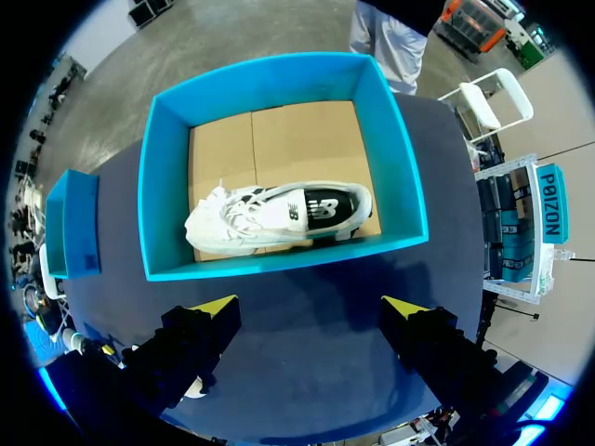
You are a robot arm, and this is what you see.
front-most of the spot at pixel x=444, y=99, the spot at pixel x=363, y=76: spot at pixel x=363, y=76
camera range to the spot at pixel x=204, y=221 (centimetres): 26.1
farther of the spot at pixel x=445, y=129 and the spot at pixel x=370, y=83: spot at pixel x=445, y=129
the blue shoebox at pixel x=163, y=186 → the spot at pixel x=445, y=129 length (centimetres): 62.3
